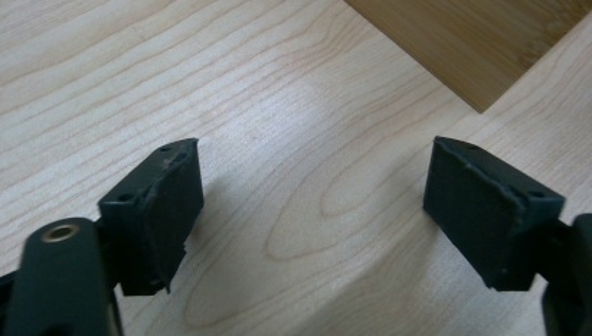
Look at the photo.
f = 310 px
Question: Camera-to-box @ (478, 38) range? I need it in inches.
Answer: ~3.9 inches.

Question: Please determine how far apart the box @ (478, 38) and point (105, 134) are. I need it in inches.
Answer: ~5.1 inches.

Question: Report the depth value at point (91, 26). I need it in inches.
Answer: ~5.1 inches.

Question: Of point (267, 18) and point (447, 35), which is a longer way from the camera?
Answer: Point (267, 18).

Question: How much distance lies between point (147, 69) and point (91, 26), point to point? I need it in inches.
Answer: ~1.4 inches.

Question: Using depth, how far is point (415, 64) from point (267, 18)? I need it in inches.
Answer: ~2.5 inches.

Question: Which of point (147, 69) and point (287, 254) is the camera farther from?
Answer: Point (147, 69).

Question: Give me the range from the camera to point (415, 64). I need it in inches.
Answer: ~4.9 inches.

